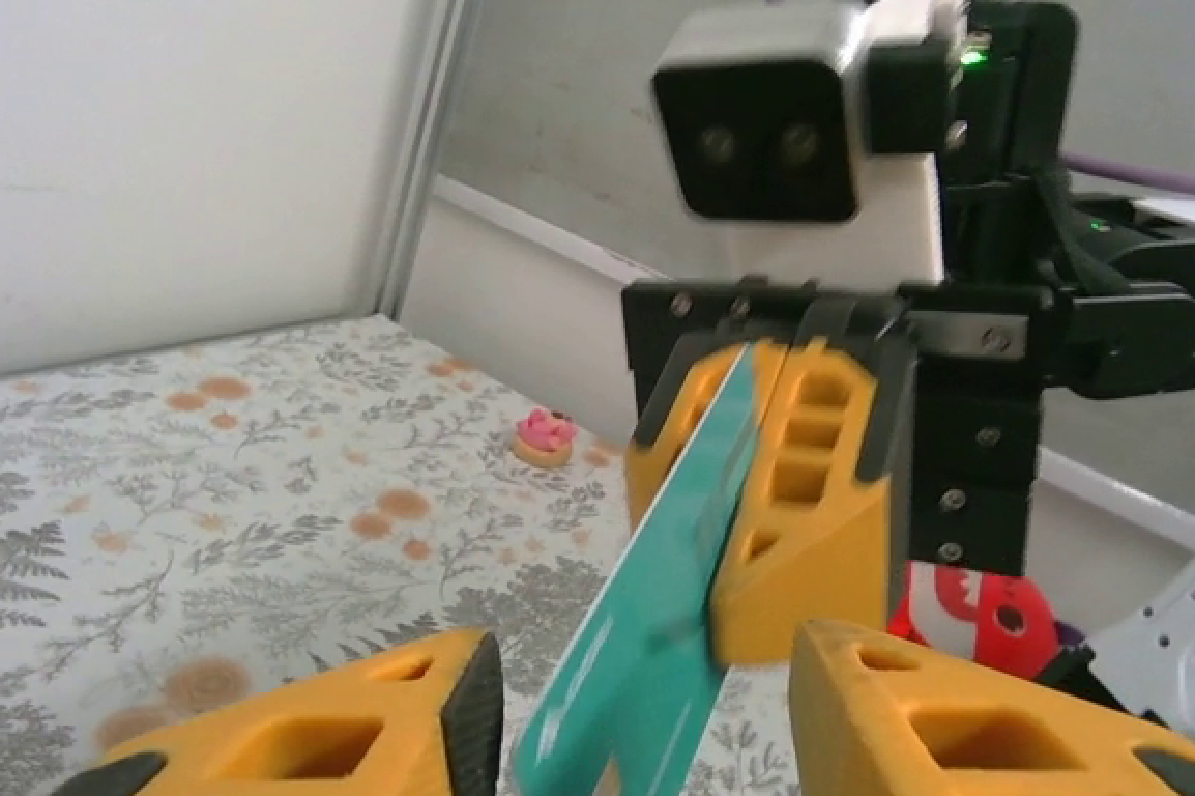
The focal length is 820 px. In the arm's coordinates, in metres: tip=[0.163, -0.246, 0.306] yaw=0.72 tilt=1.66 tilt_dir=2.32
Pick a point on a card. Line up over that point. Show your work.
Card: at (647, 662)
Where the gripper would land: (612, 744)
Offset right in the picture ≈ 0.005 m
Offset up in the picture ≈ 0.016 m
Picture right, in the arm's axes = (cos(yaw), sin(yaw)) = (cos(0.72), sin(0.72)) = (0.752, 0.659)
Picture up, in the arm's axes = (-sin(yaw), cos(yaw)) = (-0.659, 0.752)
Move = offset right × picture right + offset up × picture up = 0.005 × (0.752, 0.659) + 0.016 × (-0.659, 0.752) = (-0.007, 0.015) m
Target = tip + move = (0.163, -0.246) + (-0.007, 0.015) = (0.156, -0.231) m
Length of the move = √((-0.007)² + 0.015²) = 0.017 m
Lined up to begin with (within 0.02 m)? 0.017 < 0.02, so yes
